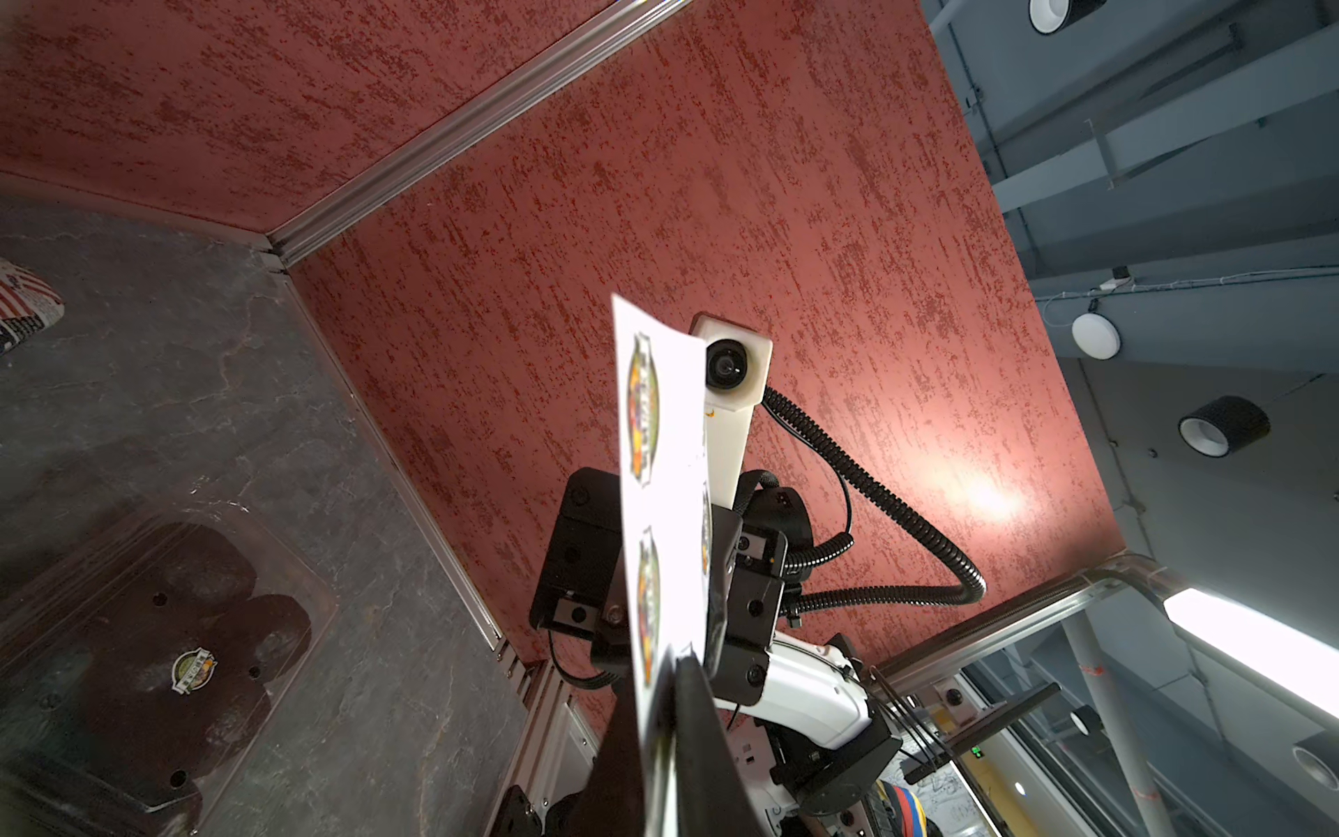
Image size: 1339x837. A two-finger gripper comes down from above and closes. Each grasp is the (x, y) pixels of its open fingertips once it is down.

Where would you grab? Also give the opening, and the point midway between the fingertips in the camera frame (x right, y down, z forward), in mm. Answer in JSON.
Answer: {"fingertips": [[168, 647], [213, 702]], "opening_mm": 42, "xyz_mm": [-291, 149, 288]}

